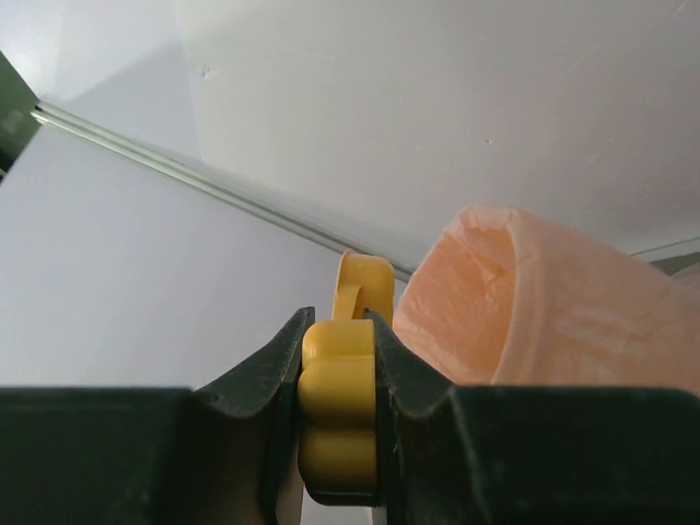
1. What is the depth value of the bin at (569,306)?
23.8 centimetres
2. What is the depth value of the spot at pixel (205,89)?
56.6 centimetres
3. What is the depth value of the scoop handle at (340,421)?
10.6 centimetres
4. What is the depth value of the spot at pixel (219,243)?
86.2 centimetres
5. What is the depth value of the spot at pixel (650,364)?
23.5 centimetres
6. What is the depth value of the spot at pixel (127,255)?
82.3 centimetres
